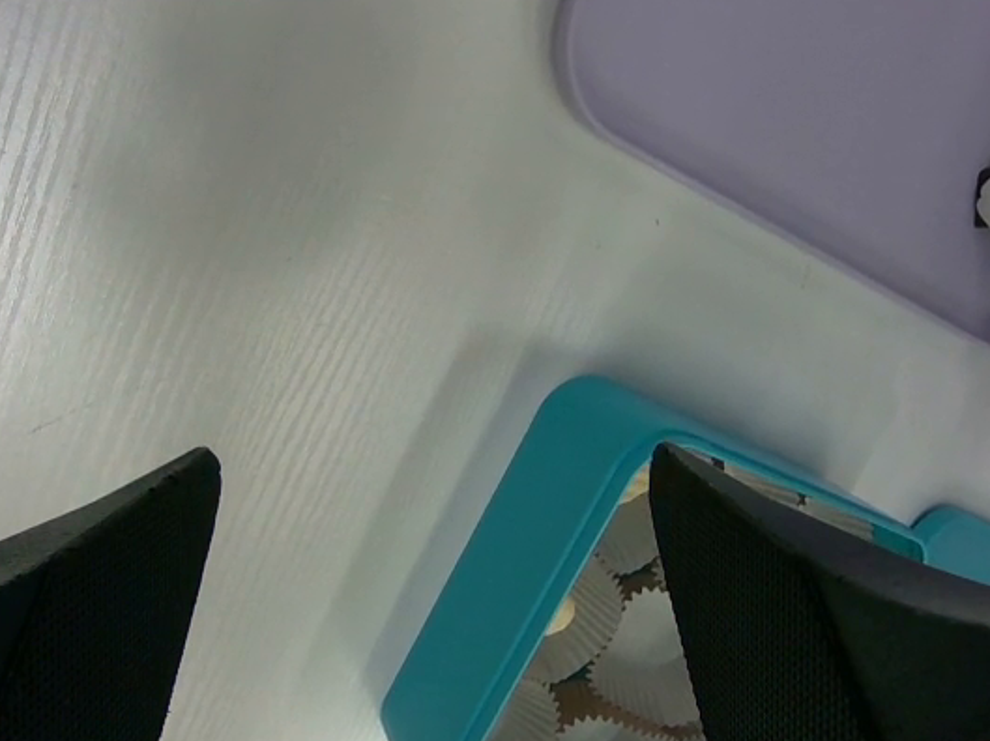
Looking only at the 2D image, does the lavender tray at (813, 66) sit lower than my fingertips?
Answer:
no
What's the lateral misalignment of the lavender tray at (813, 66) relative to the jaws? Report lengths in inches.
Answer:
5.8 to the right
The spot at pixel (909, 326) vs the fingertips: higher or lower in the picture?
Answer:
higher
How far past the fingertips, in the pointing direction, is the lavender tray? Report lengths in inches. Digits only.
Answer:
7.2
